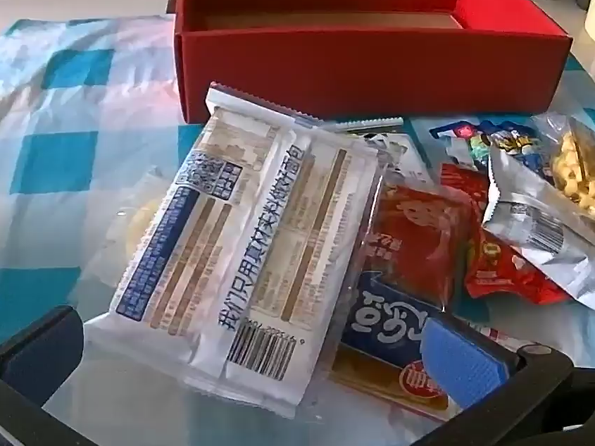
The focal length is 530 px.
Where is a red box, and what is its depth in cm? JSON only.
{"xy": [329, 32], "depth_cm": 31.1}
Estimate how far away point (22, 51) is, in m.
0.422
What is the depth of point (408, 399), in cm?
21.8
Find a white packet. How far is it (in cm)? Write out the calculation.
Location: (227, 292)
Opposite edges: (157, 211), (340, 290)
Apparent span = sqrt((340 - 157)**2 + (290 - 211)**2) = 199 px
True span ~ 8.5 cm
Depth = focal length * true span / apparent span = 530 * 8.5 / 199 = 22.6 cm
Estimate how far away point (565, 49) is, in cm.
32.7
